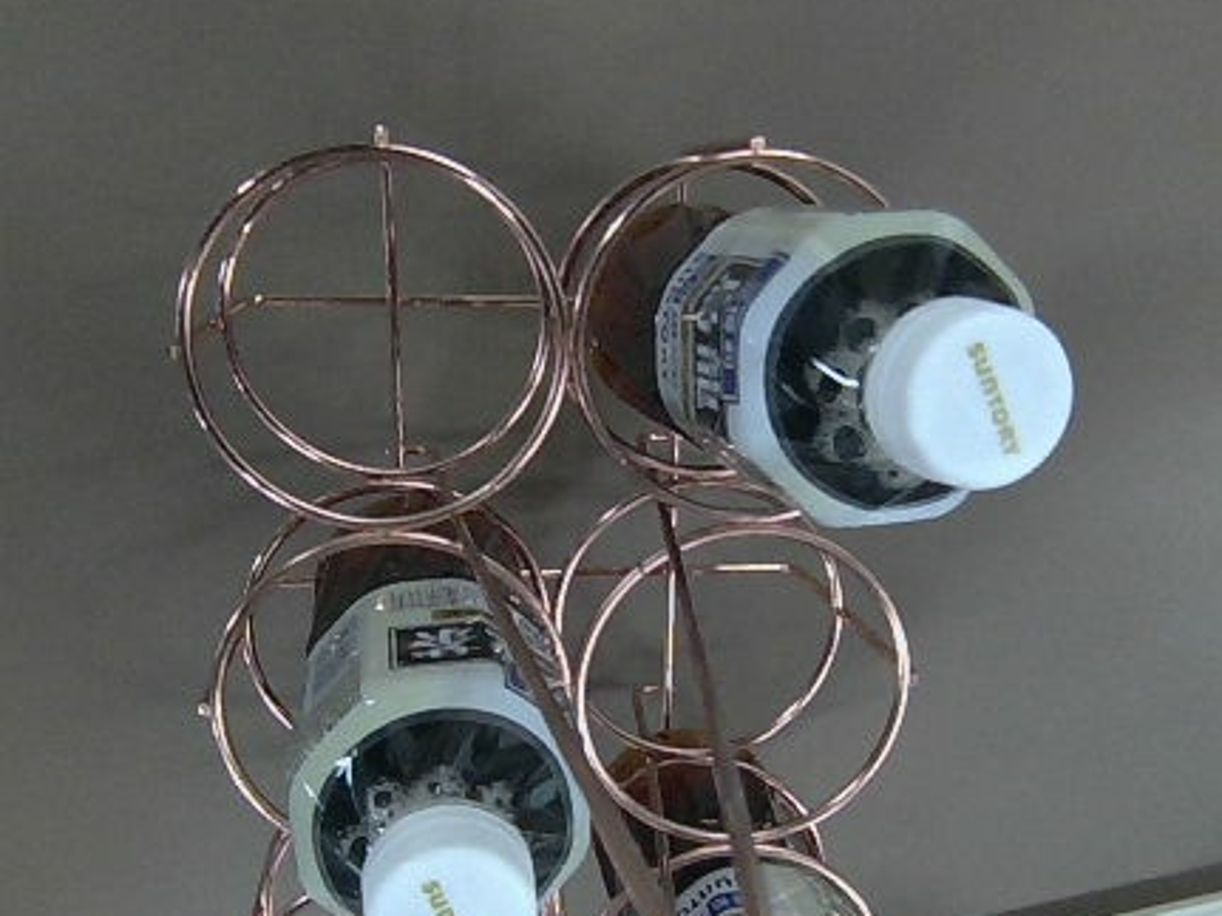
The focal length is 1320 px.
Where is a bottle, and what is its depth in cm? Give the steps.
Position in the image: (866, 358)
Opposite edges: (822, 522), (834, 213)
Apparent span = √((834 − 822)² + (522 − 213)²) = 309 px
True span ≈ 6.3 cm
Depth = focal length × true span ÷ apparent span = 1320 × 6.3 ÷ 309 = 26.9 cm
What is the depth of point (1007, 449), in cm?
24.1
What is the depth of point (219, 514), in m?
0.47
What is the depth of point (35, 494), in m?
0.47
